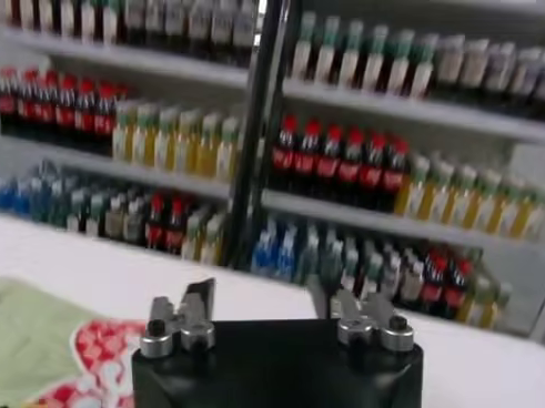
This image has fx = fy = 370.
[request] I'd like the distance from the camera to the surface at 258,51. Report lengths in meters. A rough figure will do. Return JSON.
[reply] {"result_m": 1.02}
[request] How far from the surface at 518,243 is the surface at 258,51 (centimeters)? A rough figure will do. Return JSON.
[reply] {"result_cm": 97}
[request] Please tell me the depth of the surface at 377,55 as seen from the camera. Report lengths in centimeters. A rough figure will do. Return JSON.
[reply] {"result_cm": 113}
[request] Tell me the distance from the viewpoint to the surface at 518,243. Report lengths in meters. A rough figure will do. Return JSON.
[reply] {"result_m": 1.16}
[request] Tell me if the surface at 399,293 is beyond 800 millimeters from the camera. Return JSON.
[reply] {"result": true}
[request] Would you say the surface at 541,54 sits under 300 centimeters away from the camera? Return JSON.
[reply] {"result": true}
